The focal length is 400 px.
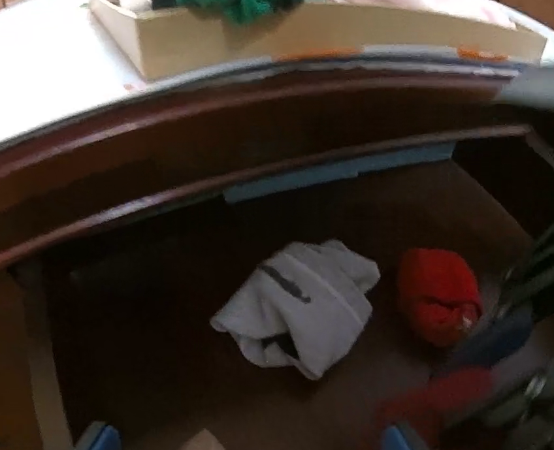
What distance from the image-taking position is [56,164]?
0.126 m

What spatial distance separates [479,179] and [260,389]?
308 mm

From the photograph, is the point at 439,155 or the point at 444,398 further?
the point at 439,155

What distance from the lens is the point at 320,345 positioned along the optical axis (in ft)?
0.668

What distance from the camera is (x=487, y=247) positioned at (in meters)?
0.305

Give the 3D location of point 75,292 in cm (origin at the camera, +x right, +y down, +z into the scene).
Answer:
(-13.7, 4.1, 24.6)

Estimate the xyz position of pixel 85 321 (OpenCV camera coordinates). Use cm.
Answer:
(-12.3, 5.7, 23.0)

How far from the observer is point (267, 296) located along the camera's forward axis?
0.718 ft

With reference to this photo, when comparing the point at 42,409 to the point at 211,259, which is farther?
the point at 211,259

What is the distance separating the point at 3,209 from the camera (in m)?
0.125

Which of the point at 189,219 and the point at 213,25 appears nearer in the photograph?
the point at 213,25

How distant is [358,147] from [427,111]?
0.150 feet

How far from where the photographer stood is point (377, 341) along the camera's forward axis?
23.3 cm

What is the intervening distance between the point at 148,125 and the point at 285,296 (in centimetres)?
12.1

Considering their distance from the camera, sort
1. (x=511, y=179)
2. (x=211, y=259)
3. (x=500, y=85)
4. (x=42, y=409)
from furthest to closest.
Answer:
(x=511, y=179) → (x=211, y=259) → (x=500, y=85) → (x=42, y=409)

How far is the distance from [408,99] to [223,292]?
0.533 feet

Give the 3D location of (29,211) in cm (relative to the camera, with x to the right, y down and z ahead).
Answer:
(-9.5, -1.0, 13.5)

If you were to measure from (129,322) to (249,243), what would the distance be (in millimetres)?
102

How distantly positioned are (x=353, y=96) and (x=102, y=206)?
11.8 centimetres

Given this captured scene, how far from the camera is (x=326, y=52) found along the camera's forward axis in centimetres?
17.1

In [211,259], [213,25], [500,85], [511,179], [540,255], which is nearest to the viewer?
[213,25]

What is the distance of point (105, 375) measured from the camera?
0.206m

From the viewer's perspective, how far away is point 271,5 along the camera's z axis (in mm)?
138
